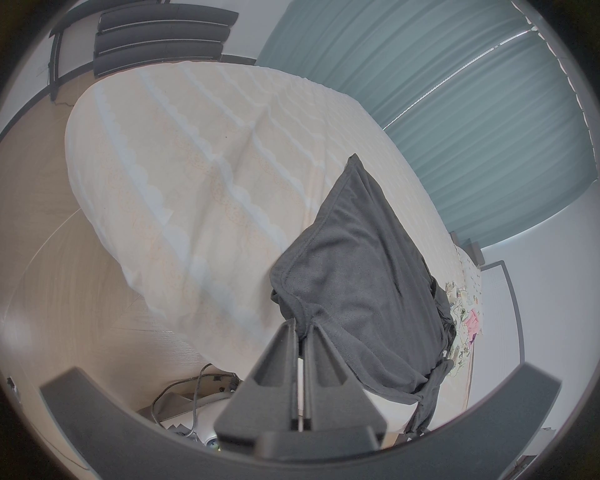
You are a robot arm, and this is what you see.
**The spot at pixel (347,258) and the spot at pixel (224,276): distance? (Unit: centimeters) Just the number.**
14.2

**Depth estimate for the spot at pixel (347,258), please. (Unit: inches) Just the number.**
7.8

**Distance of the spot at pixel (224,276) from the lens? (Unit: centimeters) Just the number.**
12.0

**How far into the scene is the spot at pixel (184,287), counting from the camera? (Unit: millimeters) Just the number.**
104

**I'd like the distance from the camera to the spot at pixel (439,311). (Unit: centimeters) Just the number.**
35.0

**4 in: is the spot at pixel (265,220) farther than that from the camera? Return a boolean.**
true

